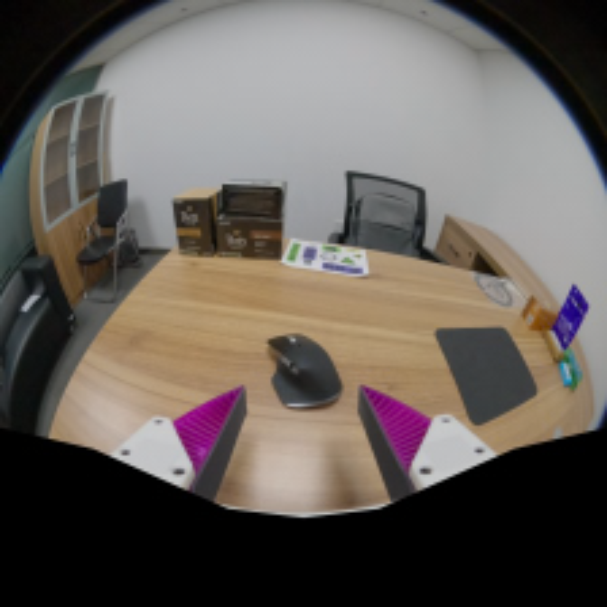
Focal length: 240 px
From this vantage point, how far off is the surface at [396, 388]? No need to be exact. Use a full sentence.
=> The estimated depth of the surface at [396, 388] from the camera is 0.30 meters.
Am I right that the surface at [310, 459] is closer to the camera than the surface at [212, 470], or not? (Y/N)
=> N
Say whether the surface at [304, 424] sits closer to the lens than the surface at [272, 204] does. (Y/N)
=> Y
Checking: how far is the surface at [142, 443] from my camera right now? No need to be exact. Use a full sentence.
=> From the viewpoint of this photo, the surface at [142, 443] is 0.07 meters away.
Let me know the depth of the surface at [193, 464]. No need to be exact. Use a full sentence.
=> The surface at [193, 464] is at a depth of 0.07 meters.
